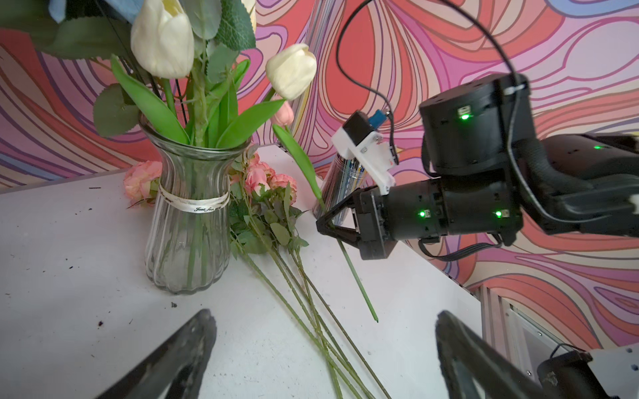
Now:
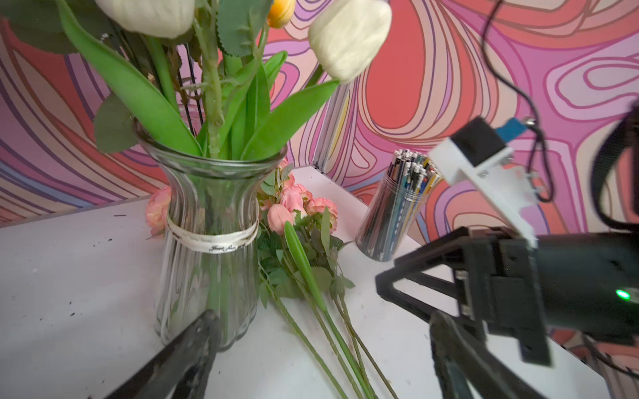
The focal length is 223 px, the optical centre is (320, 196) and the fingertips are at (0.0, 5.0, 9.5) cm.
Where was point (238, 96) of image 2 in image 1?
[215, 103]
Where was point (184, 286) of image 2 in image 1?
[173, 239]
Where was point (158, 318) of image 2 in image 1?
[149, 267]
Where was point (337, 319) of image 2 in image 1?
[293, 268]
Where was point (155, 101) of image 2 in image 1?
[162, 110]
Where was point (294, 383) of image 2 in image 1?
[259, 310]
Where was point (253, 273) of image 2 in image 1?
[226, 233]
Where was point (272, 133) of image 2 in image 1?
[241, 128]
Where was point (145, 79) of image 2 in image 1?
[158, 98]
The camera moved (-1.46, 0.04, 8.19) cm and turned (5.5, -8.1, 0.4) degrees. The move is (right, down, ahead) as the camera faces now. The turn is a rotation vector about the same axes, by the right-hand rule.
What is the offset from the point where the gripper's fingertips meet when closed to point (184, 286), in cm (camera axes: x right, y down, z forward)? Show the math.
Match in image 1: (173, 239)
Lens distortion: small
Without the rotation = (173, 239) rotated by (-5.5, 8.1, -0.4) degrees = (212, 258)
Parallax in x = 212 - 184 = 28 px
Pixels from centre = 212 - 320 = -108 px
Depth = (focal length * move right - pixels from centre * move ahead) / parallax = (223 * (-1.46) - (-108) * 8.19) / 28 = (-325.58 - (-884.52)) / 28 = 558.94 / 28 = 20.0 cm
Right of the camera ~ -12.2 cm
Down from the camera ~ 7.6 cm
From the fingertips = (right, down, depth) - fingertips = (-12.2, 7.6, 20.0) - (0.0, 5.0, 9.5) = (-12.2, 2.6, 10.5) cm
Would closing now pinch that exact spot? no
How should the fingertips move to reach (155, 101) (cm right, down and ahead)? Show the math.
Match in image 1: (162, 110)
Lens distortion: small
Without the rotation = (162, 110) rotated by (-5.5, 8.1, -0.4) degrees = (209, 141)
Parallax in x = 209 - 155 = 54 px
Pixels from centre = 209 - 320 = -111 px
Depth = (focal length * move right - pixels from centre * move ahead) / parallax = (223 * (-1.46) - (-111) * 8.19) / 54 = (-325.58 - (-909.09)) / 54 = 583.51 / 54 = 10.8 cm
Right of the camera ~ -8.0 cm
Down from the camera ~ -4.3 cm
From the fingertips = (right, down, depth) - fingertips = (-8.0, -4.3, 10.8) - (0.0, 5.0, 9.5) = (-8.0, -9.3, 1.3) cm
Would closing now pinch that exact spot? no
